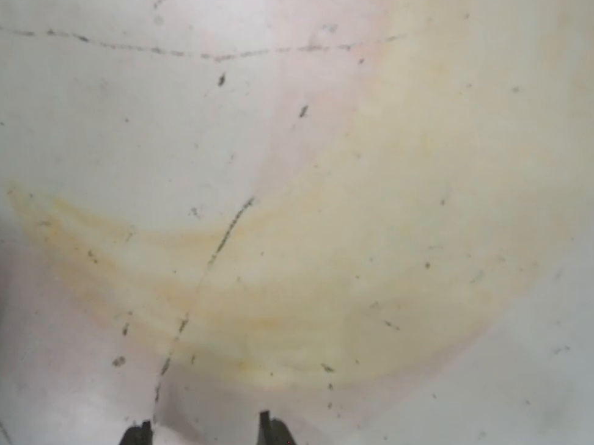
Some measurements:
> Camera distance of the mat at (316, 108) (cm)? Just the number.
10.0
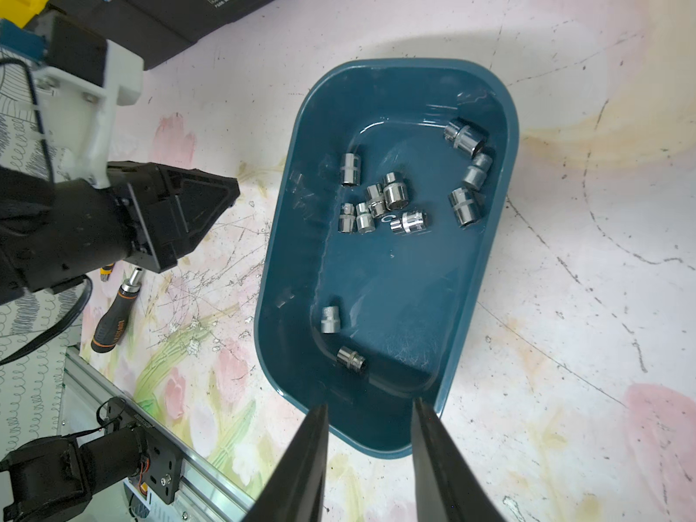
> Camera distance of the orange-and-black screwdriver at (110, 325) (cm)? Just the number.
48.4
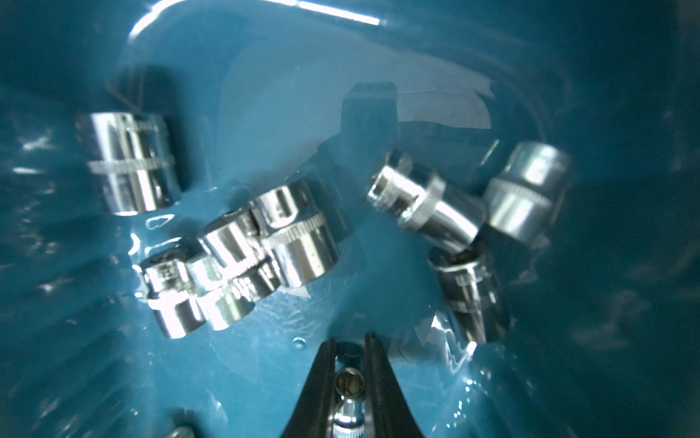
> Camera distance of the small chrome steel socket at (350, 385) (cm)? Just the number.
8.9
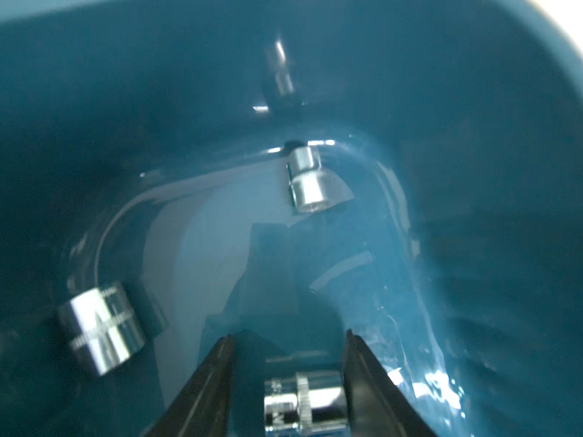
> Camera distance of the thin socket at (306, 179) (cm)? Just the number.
10.1
